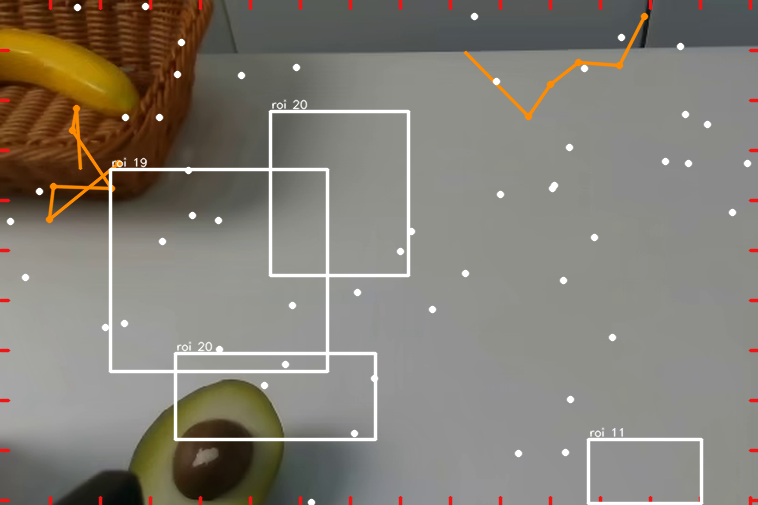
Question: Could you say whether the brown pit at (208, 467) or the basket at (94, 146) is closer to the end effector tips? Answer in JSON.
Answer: {"estimate": "brown pit"}

